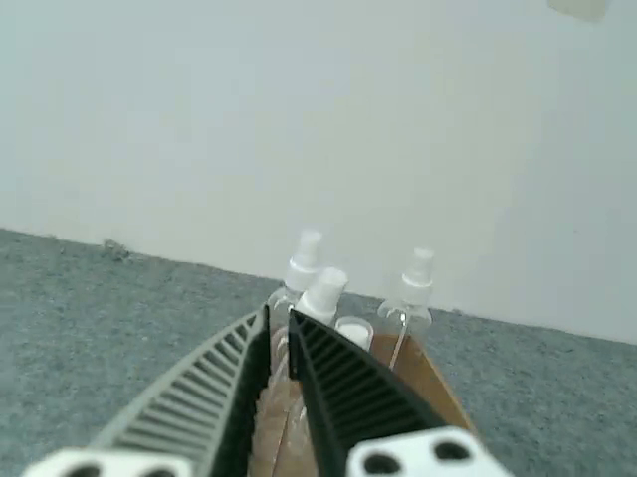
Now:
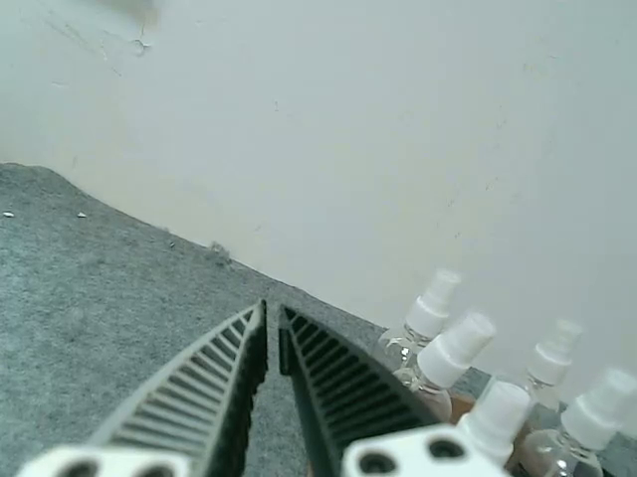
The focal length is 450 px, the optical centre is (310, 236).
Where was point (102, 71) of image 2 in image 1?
out of view
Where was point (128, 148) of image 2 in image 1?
out of view
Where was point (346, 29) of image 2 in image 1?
out of view
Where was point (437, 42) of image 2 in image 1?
out of view
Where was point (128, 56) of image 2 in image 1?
out of view
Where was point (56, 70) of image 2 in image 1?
out of view
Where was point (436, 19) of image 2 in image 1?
out of view
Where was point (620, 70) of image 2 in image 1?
out of view
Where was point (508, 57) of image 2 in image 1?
out of view
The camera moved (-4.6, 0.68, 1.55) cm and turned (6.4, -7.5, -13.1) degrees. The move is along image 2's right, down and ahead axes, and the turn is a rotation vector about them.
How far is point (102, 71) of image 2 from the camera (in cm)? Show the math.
Match in image 1: out of view, so can't triangulate
Depth by eye ≈ 47.9 cm
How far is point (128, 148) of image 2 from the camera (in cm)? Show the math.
Match in image 1: out of view, so can't triangulate
Depth by eye ≈ 49.2 cm
